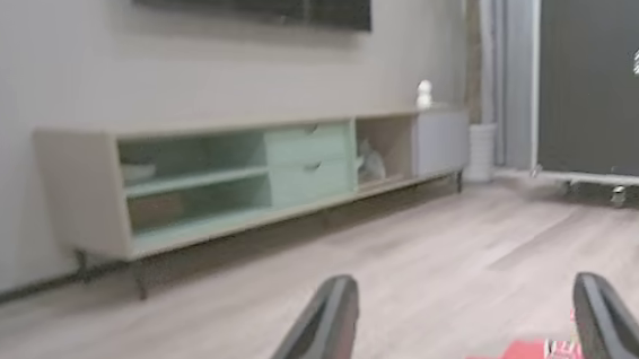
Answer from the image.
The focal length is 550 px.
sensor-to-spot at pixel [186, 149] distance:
7 feet
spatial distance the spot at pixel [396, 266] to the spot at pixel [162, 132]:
3 feet
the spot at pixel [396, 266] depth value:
6 feet
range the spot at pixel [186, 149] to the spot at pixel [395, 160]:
3 feet
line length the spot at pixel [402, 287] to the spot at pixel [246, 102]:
4 feet
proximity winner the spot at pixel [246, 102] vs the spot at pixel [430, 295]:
the spot at pixel [430, 295]
